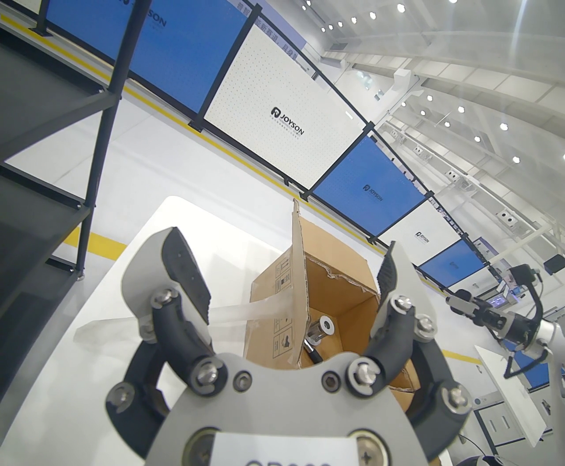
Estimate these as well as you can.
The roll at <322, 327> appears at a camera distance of 19.0 in.
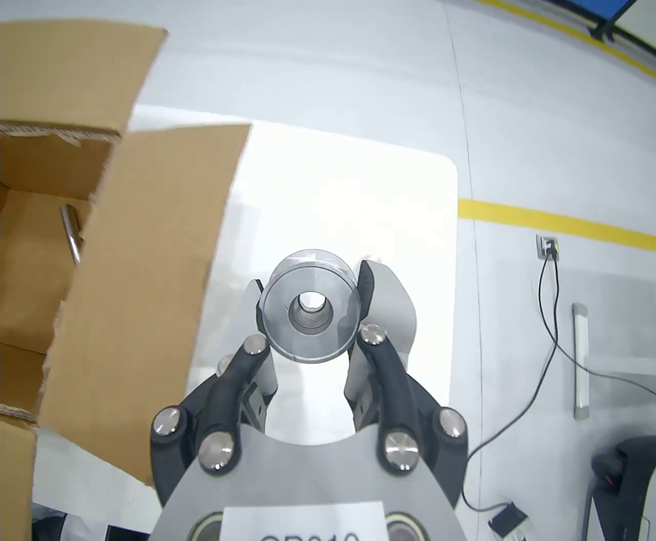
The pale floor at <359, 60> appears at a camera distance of 47.2 in.
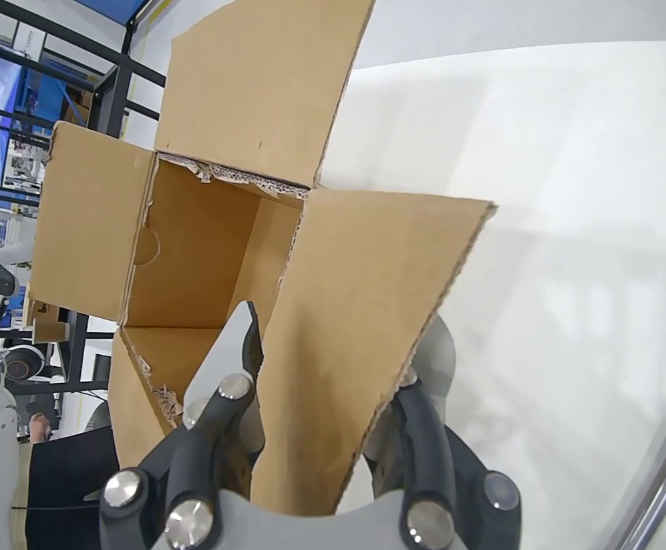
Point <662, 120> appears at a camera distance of 7.7 in.
